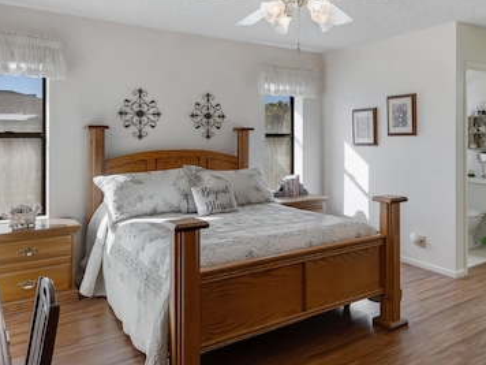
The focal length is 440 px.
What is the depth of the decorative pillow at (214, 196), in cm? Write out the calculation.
Edge pixels: (194, 204), (234, 193)
True size ≈ 34.5 cm
Size in the image = √((234 - 194)² + (204 - 193)²) = 41 px
Depth = focal length · true size / size in the image = 440 · 34.5 / 41 = 370.2 cm
